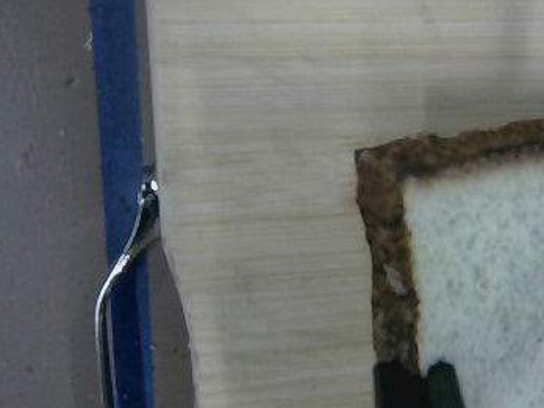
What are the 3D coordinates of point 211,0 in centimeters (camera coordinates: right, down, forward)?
(-1.3, -4.5, 16.0)

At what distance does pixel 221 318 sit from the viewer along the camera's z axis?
0.187m

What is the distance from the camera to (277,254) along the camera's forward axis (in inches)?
7.17

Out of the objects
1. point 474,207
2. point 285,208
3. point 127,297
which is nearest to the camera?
point 474,207

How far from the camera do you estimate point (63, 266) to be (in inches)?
7.68

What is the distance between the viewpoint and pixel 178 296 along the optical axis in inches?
7.80

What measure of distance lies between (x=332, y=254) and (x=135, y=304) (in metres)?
0.055

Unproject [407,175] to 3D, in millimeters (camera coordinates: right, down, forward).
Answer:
(27, -6, 144)

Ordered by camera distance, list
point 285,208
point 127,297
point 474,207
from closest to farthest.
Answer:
point 474,207 < point 285,208 < point 127,297

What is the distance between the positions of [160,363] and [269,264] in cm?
4.6

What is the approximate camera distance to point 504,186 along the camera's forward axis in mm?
150

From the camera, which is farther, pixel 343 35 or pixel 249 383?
pixel 249 383

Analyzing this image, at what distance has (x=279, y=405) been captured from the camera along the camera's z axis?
0.197 m

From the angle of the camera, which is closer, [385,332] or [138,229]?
[385,332]

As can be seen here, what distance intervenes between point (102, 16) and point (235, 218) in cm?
5.7

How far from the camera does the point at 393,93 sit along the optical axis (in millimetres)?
171

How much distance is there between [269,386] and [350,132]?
0.071 m

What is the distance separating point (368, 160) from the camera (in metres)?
0.157

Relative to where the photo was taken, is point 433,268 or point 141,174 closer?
point 433,268

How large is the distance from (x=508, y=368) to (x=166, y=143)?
94 millimetres

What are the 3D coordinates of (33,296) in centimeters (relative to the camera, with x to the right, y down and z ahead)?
(-6.0, 2.3, 19.7)

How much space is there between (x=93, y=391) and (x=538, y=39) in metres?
0.150

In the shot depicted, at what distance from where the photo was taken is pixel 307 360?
0.193 metres
